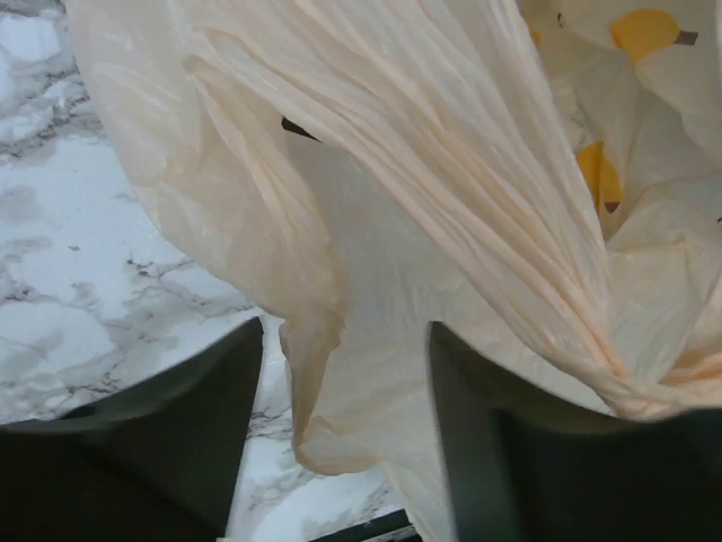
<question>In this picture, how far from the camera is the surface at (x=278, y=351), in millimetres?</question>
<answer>280 millimetres</answer>
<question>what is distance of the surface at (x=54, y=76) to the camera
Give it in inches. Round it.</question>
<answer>10 inches</answer>
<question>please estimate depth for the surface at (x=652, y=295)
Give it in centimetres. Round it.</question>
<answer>21 centimetres</answer>
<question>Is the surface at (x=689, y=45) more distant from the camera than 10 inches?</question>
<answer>nope</answer>
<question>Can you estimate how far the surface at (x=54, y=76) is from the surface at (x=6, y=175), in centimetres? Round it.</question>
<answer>6 centimetres</answer>
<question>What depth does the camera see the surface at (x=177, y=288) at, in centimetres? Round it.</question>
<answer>27 centimetres</answer>
